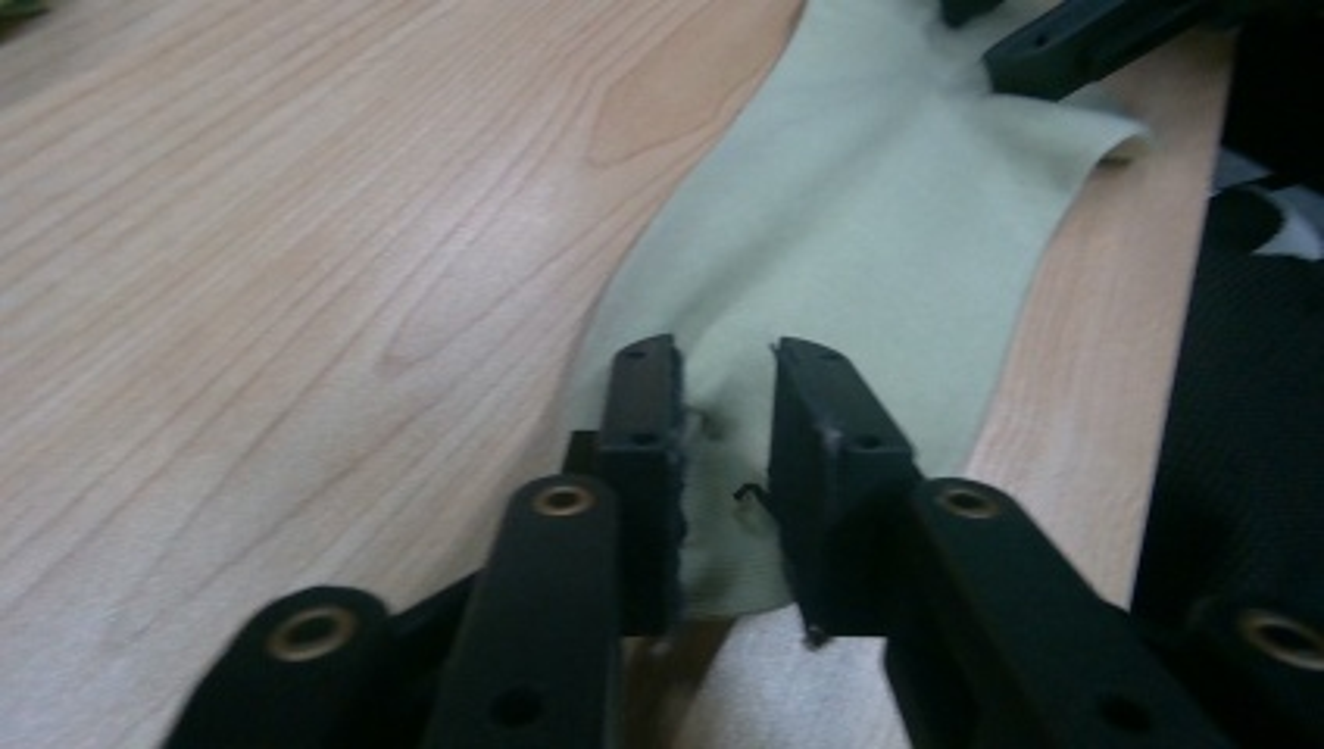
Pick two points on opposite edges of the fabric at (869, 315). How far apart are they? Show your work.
Real size ≈ 7.0 cm
Edges: (684, 183), (988, 401)
Size in pixels = √((988 − 684)² + (401 − 183)²) = 374 px
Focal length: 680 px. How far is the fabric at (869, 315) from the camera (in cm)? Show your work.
Depth = focal length × real size ÷ size in pixels = 680 × 7.0 ÷ 374 = 12.7 cm
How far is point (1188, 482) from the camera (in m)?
0.155
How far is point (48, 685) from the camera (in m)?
0.082
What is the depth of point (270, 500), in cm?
9.6
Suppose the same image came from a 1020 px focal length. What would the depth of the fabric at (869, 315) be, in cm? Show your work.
Depth = focal length × real size ÷ size in pixels = 1020 × 7.0 ÷ 374 = 19.1 cm
